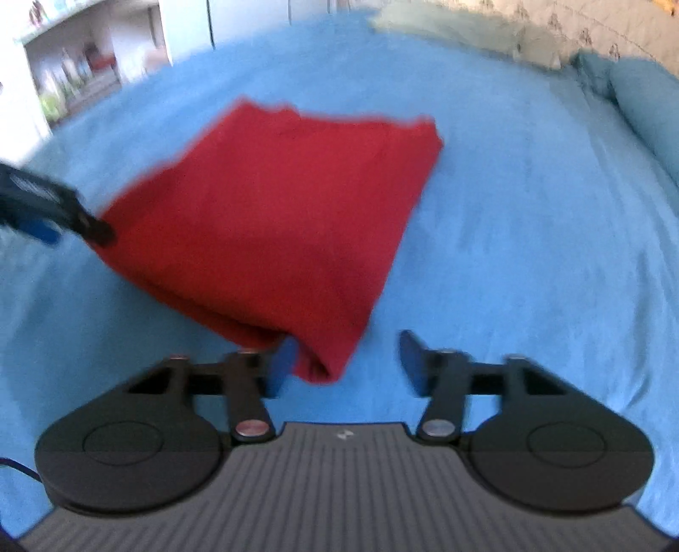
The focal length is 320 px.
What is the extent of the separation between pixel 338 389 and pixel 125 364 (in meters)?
0.145

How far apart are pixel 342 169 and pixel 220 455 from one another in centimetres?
21.7

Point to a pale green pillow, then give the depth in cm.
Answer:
(449, 31), 72.4 cm

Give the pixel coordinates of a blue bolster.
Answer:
(649, 106)

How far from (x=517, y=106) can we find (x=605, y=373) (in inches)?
15.73

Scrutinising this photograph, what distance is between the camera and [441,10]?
2.479 ft

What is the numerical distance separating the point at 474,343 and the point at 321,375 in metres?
0.098

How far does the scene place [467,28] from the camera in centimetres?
71.1

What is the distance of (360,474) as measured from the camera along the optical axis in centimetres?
4.4

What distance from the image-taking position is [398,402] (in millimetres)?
168

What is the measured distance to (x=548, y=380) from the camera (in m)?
0.070

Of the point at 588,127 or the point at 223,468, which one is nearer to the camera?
the point at 223,468

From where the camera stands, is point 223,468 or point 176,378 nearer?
point 223,468

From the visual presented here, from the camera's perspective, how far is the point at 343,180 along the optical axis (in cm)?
22.7

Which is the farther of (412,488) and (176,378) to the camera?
(176,378)

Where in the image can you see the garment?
[276,221]

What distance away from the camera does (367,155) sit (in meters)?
0.247

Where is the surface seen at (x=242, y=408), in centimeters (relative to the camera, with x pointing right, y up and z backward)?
(-2.4, -3.2, -6.5)

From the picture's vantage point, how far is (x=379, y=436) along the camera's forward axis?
0.055 meters

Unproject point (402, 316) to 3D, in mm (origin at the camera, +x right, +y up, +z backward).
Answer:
(36, -31, -198)
